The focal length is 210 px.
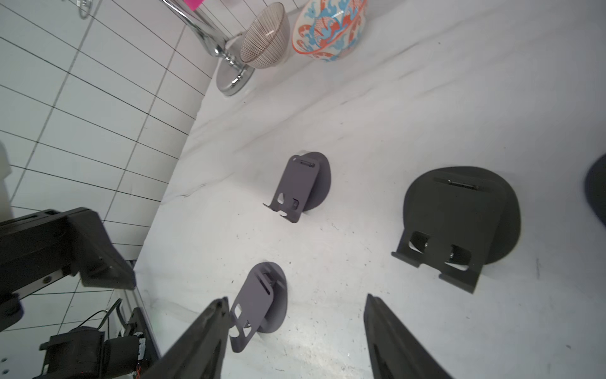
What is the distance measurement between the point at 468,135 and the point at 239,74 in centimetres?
46.3

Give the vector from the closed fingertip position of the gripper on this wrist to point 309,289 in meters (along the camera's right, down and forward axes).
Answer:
(0.018, 0.062, 0.161)

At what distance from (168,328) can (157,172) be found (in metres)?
0.434

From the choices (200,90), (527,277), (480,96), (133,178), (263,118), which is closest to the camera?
(527,277)

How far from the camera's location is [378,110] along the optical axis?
269 mm

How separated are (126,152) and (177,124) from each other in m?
0.159

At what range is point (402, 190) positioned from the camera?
0.225 metres

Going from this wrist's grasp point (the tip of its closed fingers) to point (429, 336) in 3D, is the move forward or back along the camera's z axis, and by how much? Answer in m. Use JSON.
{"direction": "forward", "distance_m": 0.083}

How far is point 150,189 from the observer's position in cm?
66.2

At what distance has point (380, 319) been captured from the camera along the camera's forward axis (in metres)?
0.083

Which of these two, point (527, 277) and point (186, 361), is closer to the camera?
point (186, 361)

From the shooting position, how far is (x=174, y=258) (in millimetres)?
478

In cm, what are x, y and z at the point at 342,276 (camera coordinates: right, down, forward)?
(5.4, 9.1, 23.6)

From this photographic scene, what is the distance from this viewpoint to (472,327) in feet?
0.540

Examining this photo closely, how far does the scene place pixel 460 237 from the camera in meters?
0.170

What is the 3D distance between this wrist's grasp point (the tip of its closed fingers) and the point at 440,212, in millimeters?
159

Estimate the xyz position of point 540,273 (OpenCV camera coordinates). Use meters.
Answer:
(0.177, 0.057, 0.152)

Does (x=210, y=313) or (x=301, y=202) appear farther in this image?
(x=301, y=202)

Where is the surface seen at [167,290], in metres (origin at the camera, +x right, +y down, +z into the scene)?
(-0.273, 0.204, 0.458)

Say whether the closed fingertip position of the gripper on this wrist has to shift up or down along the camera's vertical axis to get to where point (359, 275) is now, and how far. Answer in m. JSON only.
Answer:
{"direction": "down", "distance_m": 0.036}

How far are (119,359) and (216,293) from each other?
0.237m

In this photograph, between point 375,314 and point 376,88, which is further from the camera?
point 376,88

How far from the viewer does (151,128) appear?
2.061ft

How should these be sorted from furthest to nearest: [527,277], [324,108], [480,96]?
[324,108], [480,96], [527,277]

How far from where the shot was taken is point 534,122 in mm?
177

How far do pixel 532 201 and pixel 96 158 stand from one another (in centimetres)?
81.1

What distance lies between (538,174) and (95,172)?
820 mm
